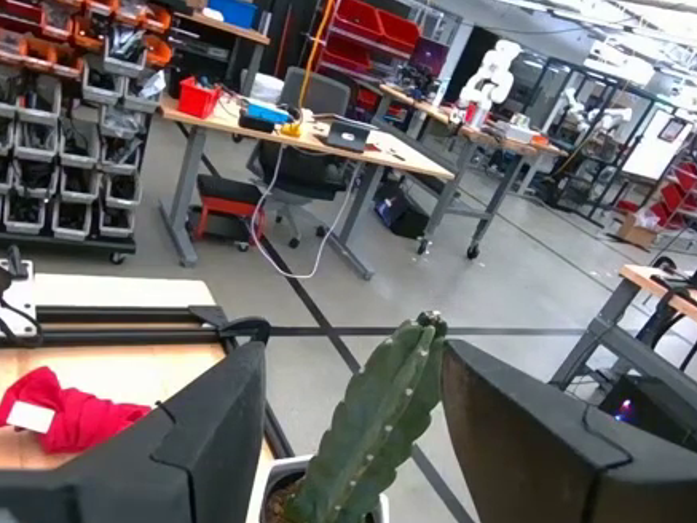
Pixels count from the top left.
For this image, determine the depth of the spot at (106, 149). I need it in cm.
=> It's 214.3 centimetres away.
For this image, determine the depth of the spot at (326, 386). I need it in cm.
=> It's 217.4 centimetres away.
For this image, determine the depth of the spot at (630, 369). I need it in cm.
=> It's 258.8 centimetres away.
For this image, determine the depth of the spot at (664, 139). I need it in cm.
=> It's 554.1 centimetres away.
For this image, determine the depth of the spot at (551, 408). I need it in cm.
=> It's 7.4 centimetres away.
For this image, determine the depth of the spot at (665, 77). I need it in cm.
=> It's 543.9 centimetres away.
